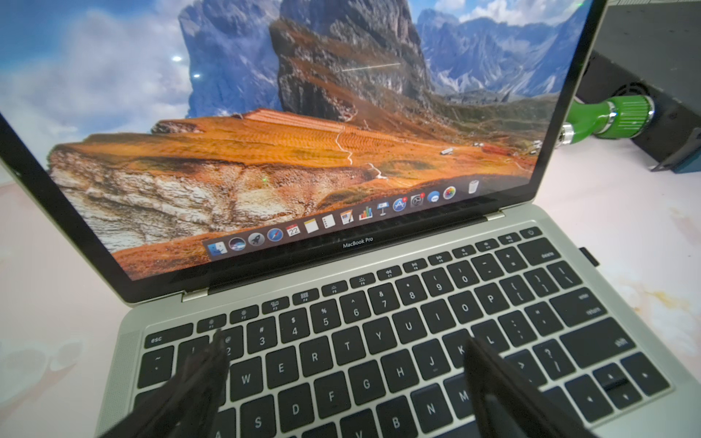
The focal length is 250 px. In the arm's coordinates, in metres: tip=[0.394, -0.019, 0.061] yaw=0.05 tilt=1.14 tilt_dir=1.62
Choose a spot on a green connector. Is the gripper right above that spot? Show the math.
Green connector: at (615, 114)
Where the gripper would land: (347, 372)
Gap right in the picture ≈ 0.266 m
Gap up in the picture ≈ 0.201 m
Picture right, in the arm's axes = (cos(yaw), sin(yaw)) = (cos(0.05), sin(0.05)) = (0.999, 0.050)
Picture up, in the arm's axes = (-sin(yaw), cos(yaw)) = (-0.050, 0.999)
Move = gap right × picture right + gap up × picture up = 0.266 × (0.999, 0.050) + 0.201 × (-0.050, 0.999) = (0.256, 0.214) m
New position = tip + move = (0.394, -0.019) + (0.256, 0.214) = (0.650, 0.195) m
Length of the move = √(0.256² + 0.214²) = 0.334 m
Lined up (within 0.02 m)? 0.334 ≥ 0.02, so no
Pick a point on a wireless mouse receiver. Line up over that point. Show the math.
Wireless mouse receiver: at (589, 256)
Where the gripper would land: (347, 372)
Gap right in the picture ≈ 0.173 m
Gap up in the picture ≈ 0.065 m
Picture right, in the arm's axes = (cos(yaw), sin(yaw)) = (cos(0.05), sin(0.05)) = (0.999, 0.050)
Picture up, in the arm's axes = (-sin(yaw), cos(yaw)) = (-0.050, 0.999)
Move = gap right × picture right + gap up × picture up = 0.173 × (0.999, 0.050) + 0.065 × (-0.050, 0.999) = (0.170, 0.074) m
New position = tip + move = (0.394, -0.019) + (0.170, 0.074) = (0.564, 0.055) m
Length of the move = √(0.170² + 0.074²) = 0.185 m
Lined up already (within 0.02 m)? 0.185 ≥ 0.02, so no
